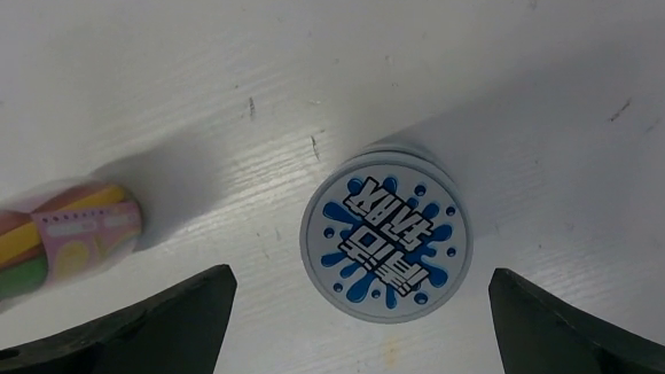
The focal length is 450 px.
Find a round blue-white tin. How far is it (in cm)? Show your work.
Location: (385, 228)
Opposite edges: (328, 178), (449, 299)
Apparent size = sqrt((449 - 328)^2 + (299 - 178)^2) = 171 px
True size: about 6.3 cm
Distance = focal length * true size / apparent size = 450 * 6.3 / 171 = 16.6 cm
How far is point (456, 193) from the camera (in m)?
0.159
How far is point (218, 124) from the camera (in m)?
0.227
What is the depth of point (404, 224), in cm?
16.2
